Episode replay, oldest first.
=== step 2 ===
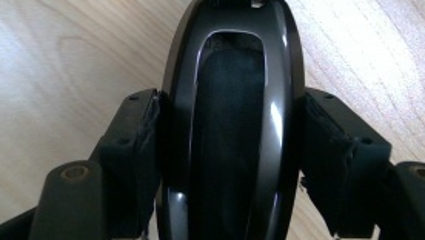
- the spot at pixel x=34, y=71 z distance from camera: 147 mm
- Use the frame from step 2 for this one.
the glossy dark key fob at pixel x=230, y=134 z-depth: 84 mm
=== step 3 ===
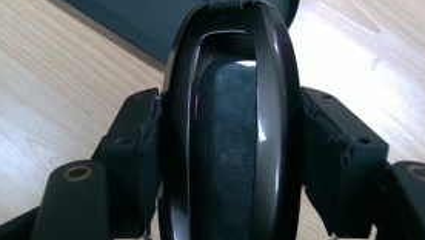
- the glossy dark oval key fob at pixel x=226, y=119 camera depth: 93 mm
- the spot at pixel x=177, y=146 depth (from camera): 94 mm
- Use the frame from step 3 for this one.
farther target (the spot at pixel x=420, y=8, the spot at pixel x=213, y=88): the spot at pixel x=420, y=8
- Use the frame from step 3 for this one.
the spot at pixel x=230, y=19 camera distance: 96 mm
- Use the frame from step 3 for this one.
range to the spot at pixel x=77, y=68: 313 mm
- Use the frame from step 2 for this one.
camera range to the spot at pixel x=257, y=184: 85 mm
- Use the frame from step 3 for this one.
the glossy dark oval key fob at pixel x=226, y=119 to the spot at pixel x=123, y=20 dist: 252 mm
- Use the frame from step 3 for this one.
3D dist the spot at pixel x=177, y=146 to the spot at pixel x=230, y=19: 40 mm
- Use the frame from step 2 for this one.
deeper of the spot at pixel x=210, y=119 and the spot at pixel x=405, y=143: the spot at pixel x=405, y=143
